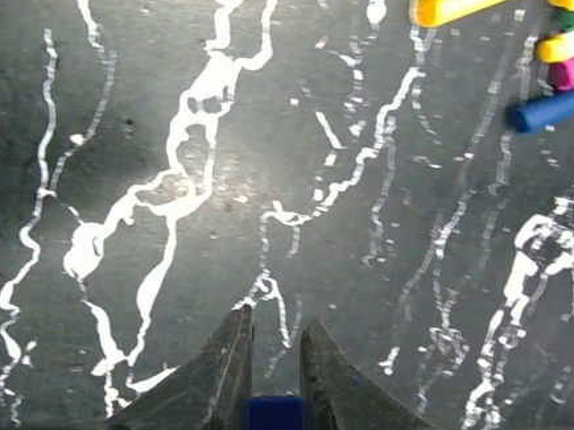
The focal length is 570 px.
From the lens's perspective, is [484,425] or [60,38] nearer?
[60,38]

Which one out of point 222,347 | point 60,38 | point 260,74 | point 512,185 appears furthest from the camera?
point 512,185

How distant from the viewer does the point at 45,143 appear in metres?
0.174

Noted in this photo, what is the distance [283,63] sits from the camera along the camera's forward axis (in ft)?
0.652

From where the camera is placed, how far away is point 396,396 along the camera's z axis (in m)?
0.292

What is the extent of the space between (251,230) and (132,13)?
0.086 metres

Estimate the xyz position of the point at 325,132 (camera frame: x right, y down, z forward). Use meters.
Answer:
(0.014, -0.030, 0.216)

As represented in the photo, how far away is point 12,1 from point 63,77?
23 mm

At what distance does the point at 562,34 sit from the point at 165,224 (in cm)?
18.0

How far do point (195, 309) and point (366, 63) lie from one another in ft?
0.368

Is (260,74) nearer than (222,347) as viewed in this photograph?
No

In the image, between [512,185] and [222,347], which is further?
[512,185]

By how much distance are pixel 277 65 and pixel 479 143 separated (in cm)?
10.4

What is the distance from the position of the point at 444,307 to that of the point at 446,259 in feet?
0.092

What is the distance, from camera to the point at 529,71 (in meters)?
0.249

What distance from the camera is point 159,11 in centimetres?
17.5

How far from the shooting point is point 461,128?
0.244 metres

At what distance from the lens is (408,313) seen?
0.894ft

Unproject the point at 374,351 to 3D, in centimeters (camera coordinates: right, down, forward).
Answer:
(4.2, 6.6, 27.2)

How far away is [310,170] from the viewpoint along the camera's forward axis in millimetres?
219

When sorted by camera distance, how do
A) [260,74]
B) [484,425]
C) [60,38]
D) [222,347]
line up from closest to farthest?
1. [222,347]
2. [60,38]
3. [260,74]
4. [484,425]

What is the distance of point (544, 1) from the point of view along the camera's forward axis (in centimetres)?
23.8

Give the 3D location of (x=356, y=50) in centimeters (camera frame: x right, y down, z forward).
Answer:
(2.5, -5.9, 20.9)
